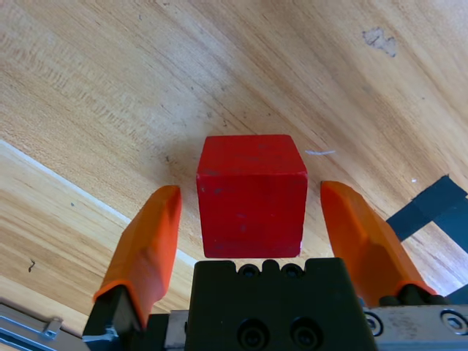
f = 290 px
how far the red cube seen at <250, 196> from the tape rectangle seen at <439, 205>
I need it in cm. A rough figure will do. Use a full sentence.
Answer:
The real-world distance between the red cube seen at <250, 196> and the tape rectangle seen at <439, 205> is approximately 12 cm.
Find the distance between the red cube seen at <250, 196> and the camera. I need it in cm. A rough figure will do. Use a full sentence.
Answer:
The estimated depth of the red cube seen at <250, 196> from the camera is 10 cm.
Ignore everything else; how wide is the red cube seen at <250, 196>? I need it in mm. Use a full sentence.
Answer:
To fit around the red cube seen at <250, 196>, the fingers should spread 39 mm.
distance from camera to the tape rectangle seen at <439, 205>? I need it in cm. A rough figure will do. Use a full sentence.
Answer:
The depth of the tape rectangle seen at <439, 205> is 15 cm.
